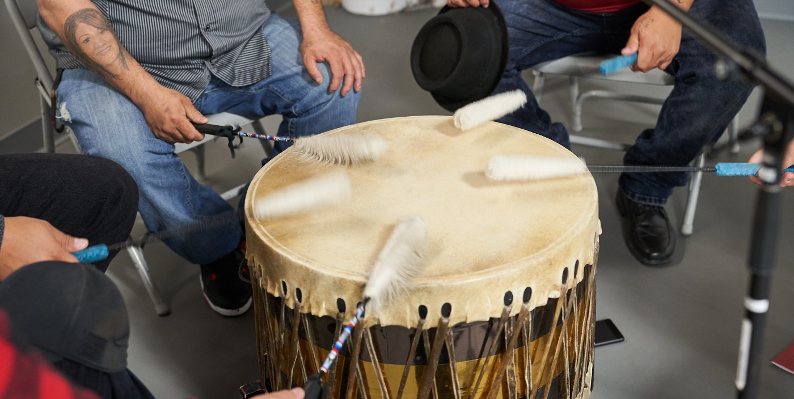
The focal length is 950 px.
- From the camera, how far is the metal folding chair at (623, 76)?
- I'd say 6.3 ft.
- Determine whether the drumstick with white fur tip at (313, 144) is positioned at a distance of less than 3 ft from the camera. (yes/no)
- No.
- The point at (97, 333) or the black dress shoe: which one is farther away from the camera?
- The black dress shoe is further away.
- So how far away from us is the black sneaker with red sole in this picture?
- It's about 6.3 ft away.
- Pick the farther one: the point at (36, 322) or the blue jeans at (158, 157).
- The more distant is the blue jeans at (158, 157).
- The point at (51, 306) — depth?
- Estimated at 3.7 ft.
